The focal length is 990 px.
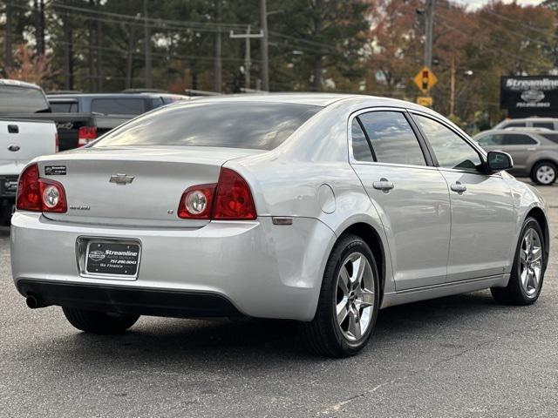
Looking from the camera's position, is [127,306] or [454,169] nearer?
[127,306]

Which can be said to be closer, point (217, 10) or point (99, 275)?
point (99, 275)

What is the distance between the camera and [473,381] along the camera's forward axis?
209 inches

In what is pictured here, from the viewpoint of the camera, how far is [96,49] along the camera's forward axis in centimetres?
7931

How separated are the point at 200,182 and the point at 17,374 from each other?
148 cm

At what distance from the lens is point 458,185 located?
7016mm

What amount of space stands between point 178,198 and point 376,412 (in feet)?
5.10

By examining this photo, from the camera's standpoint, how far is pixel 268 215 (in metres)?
5.27

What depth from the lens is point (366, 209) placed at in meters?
5.94

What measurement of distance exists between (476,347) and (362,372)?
108 cm

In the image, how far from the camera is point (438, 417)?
462 cm

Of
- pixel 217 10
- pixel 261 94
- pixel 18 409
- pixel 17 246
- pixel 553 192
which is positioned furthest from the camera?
pixel 217 10

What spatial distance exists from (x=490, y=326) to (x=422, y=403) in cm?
236

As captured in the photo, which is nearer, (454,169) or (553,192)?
(454,169)

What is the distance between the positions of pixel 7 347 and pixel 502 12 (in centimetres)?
7434

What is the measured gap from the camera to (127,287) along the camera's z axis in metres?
5.29

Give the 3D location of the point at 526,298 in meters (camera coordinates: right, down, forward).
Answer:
(1.99, 0.72, 7.95)

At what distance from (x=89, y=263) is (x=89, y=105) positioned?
1541 centimetres

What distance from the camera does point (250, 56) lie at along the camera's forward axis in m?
79.6

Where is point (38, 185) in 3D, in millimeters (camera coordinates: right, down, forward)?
(-1401, -135, 5766)

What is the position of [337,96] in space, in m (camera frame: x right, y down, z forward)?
(0.39, -0.75, 6.59)

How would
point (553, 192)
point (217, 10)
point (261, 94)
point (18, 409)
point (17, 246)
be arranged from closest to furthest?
1. point (18, 409)
2. point (17, 246)
3. point (261, 94)
4. point (553, 192)
5. point (217, 10)

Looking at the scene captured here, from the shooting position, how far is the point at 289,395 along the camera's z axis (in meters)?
4.98
